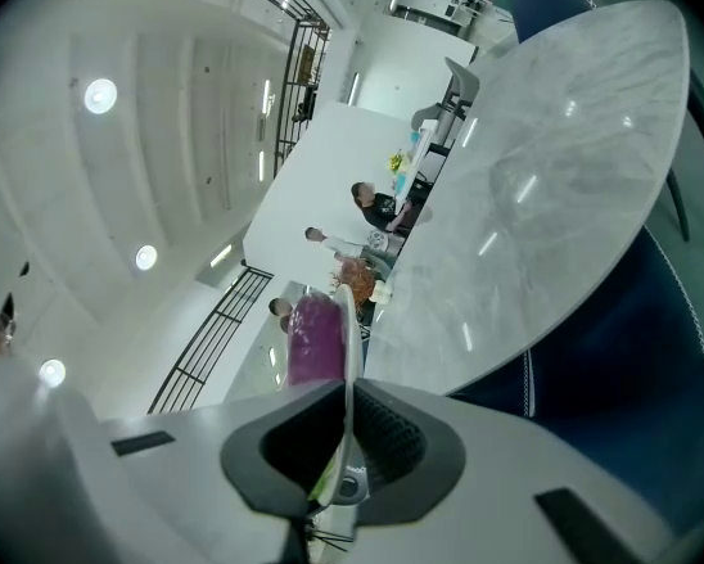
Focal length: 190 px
Between the spot at pixel (x=183, y=239) and the spot at pixel (x=508, y=338), the nearer to the camera turns out to be the spot at pixel (x=508, y=338).
Looking through the camera, the spot at pixel (x=305, y=204) is about 12.0 feet away.
The camera sees the spot at pixel (x=194, y=141) at a depth of 13.3 feet.
The camera sees the spot at pixel (x=188, y=175) at a depth of 14.6 feet.
The depth of the spot at pixel (x=474, y=312) is 0.9 feet.
